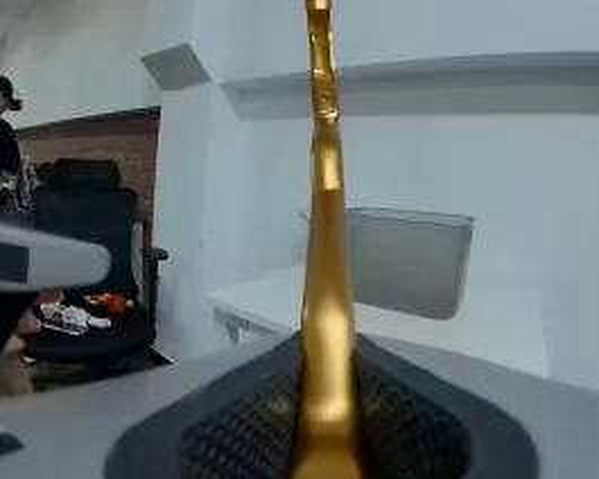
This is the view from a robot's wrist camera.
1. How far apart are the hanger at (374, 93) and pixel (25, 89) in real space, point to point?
No hanger in view
2. Do you have the worktop in sight? Reply YES or NO.
YES
3. Depth of pixel (227, 123) minus depth of pixel (480, 41)?
68.8 centimetres
